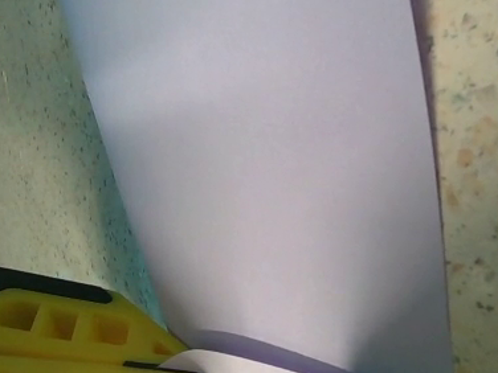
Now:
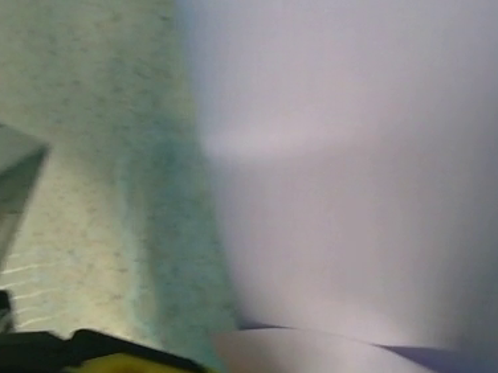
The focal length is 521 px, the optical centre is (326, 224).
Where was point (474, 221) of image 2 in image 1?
[329, 217]
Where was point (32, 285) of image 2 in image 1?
hidden
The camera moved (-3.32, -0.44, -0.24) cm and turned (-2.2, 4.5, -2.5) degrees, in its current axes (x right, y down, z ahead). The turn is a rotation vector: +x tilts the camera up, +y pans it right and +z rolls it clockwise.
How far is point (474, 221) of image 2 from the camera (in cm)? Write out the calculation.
Same point in image 1: (329, 217)
Lens distortion: small
Corrected for the turn = (329, 217) rotated by (2.2, -4.5, 2.5) degrees = (289, 196)
Disparity in x = 289 - 474 = -185 px
Pixels from centre = 289 - 326 = -37 px
Depth = (focal length · move right - pixels from centre · move ahead) / disparity = (521 · (-3.32) - (-37) · (-0.24)) / (-185) = (-1729.72 - 8.88) / (-185) = -1738.6 / (-185) = 9.4 cm
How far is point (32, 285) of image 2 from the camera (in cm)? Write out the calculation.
Same point in image 1: hidden, so can't triangulate
Depth ≈ 34.2 cm
